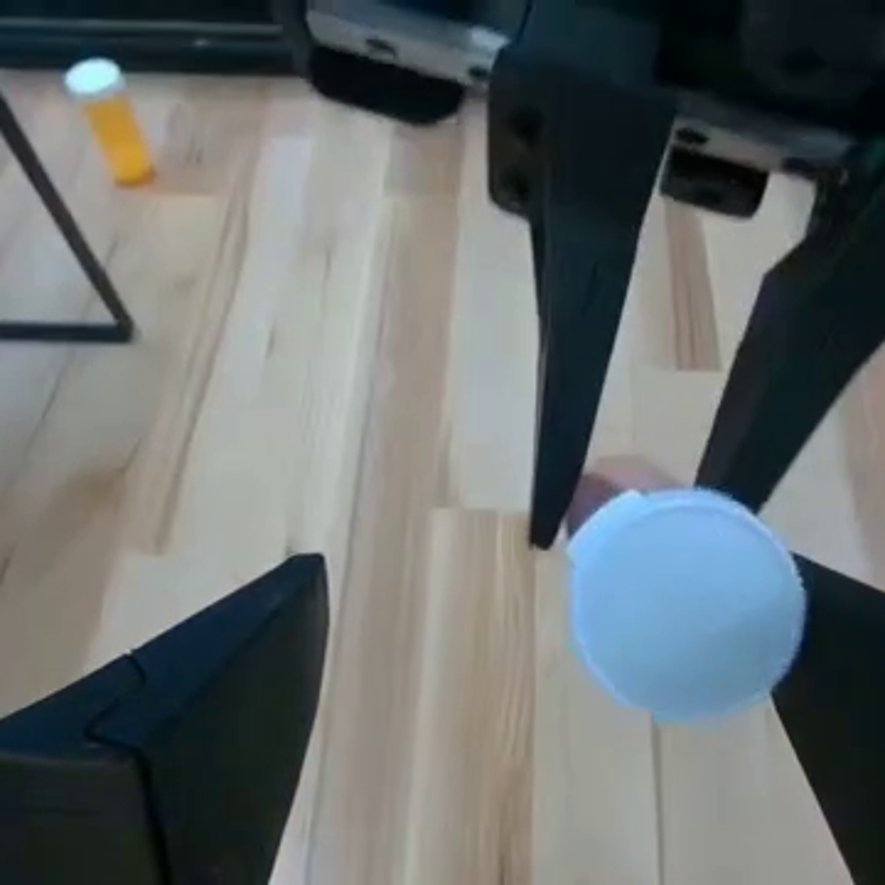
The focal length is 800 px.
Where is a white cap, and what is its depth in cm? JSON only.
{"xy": [689, 598], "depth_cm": 8.9}
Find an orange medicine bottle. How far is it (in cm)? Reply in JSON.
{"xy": [94, 82], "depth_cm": 39.7}
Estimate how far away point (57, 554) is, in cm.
33.3
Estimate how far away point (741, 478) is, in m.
0.14
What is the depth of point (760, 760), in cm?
29.1
